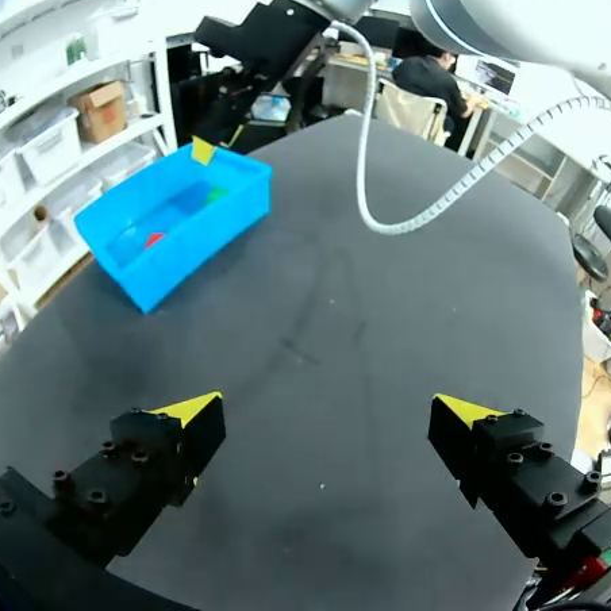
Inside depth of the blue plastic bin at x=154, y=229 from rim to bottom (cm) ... 6.9
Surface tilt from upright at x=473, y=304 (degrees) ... 90
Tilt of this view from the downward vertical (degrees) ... 34
